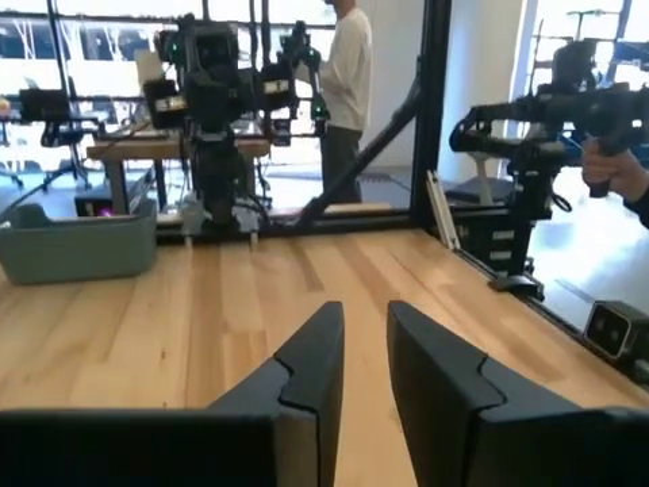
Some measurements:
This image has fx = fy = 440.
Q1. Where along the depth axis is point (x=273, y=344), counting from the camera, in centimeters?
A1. about 46.3 cm

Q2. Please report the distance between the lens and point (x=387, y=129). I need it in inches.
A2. about 29.6 in

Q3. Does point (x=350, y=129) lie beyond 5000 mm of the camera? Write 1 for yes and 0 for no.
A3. 0

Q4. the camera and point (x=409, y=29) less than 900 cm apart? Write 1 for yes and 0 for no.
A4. 1

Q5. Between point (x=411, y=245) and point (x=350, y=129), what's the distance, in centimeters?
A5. about 168.6 cm

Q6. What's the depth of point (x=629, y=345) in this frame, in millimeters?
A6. about 408 mm

